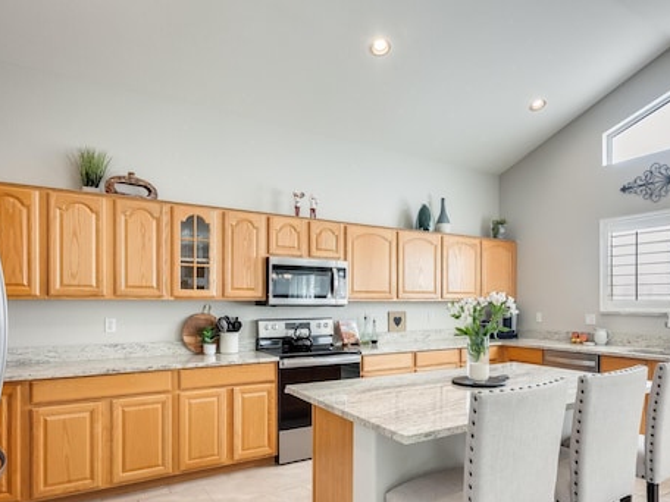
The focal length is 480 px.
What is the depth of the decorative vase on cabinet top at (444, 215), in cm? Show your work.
Endpoints: (445, 197), (439, 232)
True size ~ 38.4 cm
Size in the image = sqrt((445 - 439)**2 + (232 - 197)**2) = 36 px
Distance = focal length * true size / size in the image = 480 * 38.4 / 36 = 512.0 cm
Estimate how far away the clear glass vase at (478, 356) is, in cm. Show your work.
Endpoints: (483, 337), (483, 381)
True size ~ 22.7 cm
Size in the image = 381 - 337 = 44 px
Distance = focal length * true size / size in the image = 480 * 22.7 / 44 = 247.6 cm
